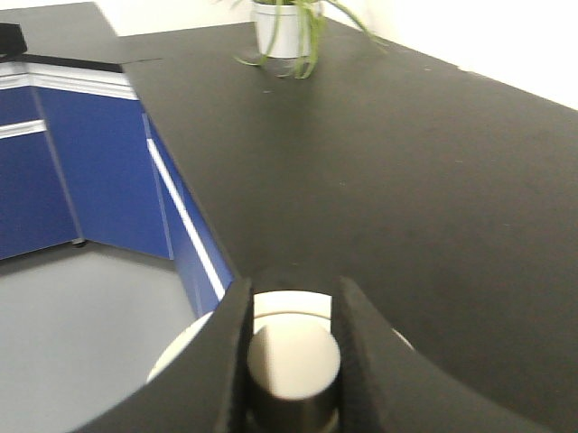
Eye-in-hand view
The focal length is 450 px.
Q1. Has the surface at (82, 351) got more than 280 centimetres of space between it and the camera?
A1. No.

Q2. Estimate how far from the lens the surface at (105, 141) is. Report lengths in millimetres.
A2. About 1289 millimetres.

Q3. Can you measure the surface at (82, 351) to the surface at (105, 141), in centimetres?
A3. About 62.2 centimetres apart.

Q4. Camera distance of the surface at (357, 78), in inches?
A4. 41.3 inches from the camera.

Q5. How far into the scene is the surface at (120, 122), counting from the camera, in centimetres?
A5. Roughly 123.1 centimetres from the viewpoint.

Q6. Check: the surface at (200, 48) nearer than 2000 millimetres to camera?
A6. Yes.

